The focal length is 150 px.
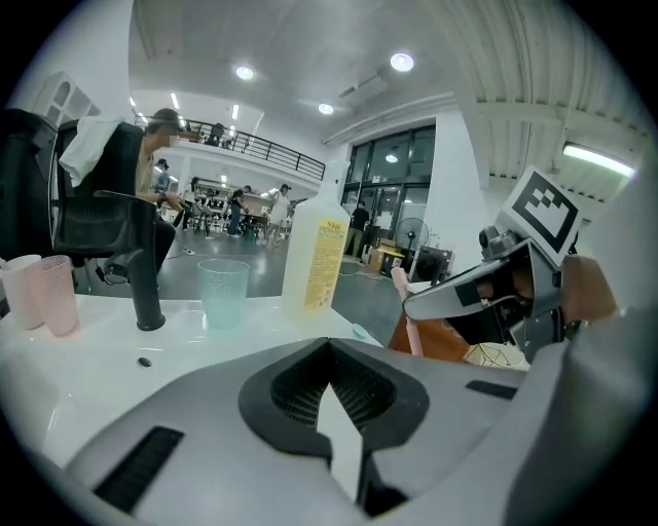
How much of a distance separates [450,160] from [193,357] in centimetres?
464.3

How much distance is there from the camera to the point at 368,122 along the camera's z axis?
13.025 feet

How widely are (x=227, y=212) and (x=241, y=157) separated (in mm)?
2023

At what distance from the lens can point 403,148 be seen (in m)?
3.857

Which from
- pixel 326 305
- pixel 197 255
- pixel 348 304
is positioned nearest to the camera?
pixel 326 305

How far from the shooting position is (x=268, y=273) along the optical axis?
6.450 feet

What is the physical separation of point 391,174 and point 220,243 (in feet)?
16.491

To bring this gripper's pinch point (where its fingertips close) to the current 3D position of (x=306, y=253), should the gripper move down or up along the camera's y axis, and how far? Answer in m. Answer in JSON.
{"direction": "up", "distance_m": 0.070}

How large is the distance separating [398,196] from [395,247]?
1579 mm

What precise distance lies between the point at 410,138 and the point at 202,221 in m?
6.730

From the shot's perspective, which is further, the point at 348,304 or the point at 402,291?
the point at 348,304

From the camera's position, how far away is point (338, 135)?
16.160ft

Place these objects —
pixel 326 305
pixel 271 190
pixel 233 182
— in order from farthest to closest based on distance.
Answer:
1. pixel 271 190
2. pixel 233 182
3. pixel 326 305

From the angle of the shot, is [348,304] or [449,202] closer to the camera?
[348,304]

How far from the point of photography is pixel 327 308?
31.9 centimetres

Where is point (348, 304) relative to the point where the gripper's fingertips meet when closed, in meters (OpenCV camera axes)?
(0.229, 0.401, 1.546)

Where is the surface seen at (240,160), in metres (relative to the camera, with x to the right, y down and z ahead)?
(-2.912, -3.473, 4.290)

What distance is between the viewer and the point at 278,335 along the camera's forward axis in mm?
238

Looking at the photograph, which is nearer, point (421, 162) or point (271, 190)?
point (421, 162)

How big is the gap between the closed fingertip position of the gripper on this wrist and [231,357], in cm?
16.6

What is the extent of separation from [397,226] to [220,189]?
578.1 cm

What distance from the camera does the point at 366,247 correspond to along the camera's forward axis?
163.69 inches

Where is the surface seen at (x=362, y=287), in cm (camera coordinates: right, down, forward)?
(55.0, 36.7, 231.4)

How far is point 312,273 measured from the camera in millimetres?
263

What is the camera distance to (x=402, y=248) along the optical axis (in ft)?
12.181

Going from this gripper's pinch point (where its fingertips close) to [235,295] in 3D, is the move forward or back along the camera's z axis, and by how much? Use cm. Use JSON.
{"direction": "forward", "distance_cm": 9.6}

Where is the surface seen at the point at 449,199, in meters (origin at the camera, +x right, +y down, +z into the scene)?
(2.710, -1.397, 2.742)
